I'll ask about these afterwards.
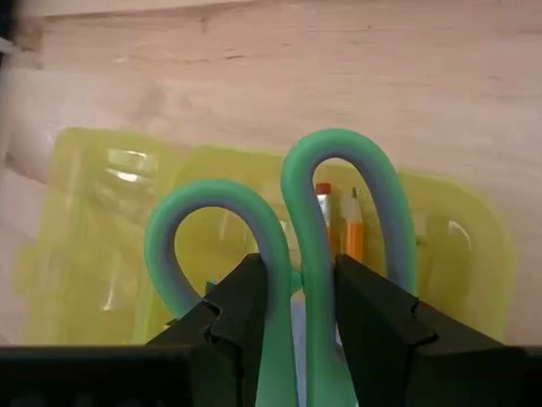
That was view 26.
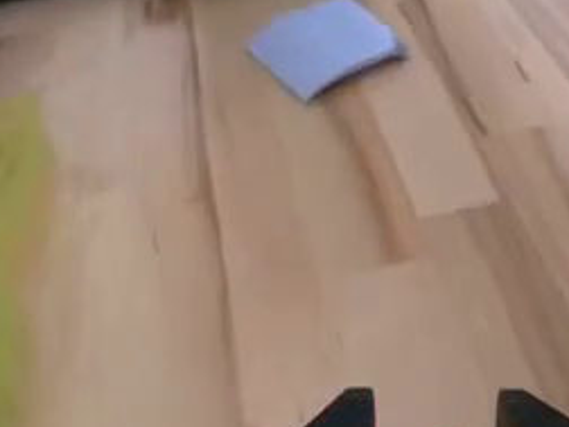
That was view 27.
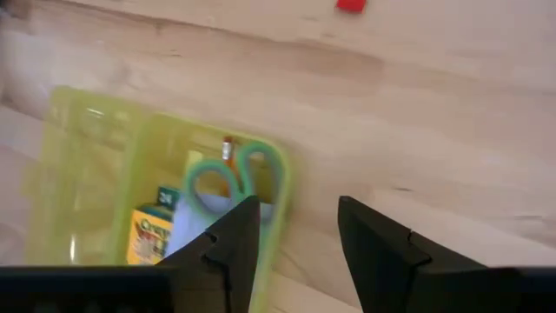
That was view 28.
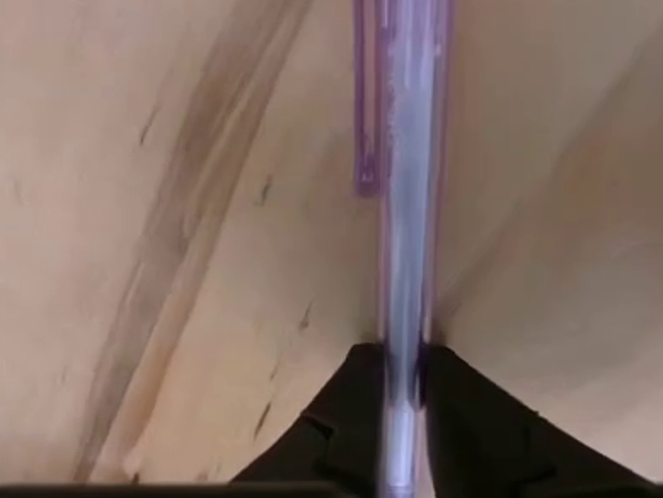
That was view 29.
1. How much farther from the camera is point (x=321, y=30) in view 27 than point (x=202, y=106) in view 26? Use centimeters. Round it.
26 centimetres
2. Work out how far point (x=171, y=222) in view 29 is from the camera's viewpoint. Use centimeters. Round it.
11 centimetres
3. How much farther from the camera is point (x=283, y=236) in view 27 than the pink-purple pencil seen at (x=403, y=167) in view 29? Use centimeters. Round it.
26 centimetres
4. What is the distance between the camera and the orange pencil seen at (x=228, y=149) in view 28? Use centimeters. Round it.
24 centimetres
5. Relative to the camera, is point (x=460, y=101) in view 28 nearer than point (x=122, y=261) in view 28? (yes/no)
yes
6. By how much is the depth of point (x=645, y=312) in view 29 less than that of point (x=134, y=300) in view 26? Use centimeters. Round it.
13 centimetres
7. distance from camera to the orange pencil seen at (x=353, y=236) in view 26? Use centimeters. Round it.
16 centimetres
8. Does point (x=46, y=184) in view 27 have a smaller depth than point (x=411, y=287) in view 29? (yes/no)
no
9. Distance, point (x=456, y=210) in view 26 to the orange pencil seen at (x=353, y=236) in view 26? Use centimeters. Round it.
4 centimetres
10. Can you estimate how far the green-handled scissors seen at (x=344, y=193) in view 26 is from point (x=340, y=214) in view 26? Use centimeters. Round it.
1 centimetre
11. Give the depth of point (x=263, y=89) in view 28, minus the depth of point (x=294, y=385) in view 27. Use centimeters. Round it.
-5 centimetres
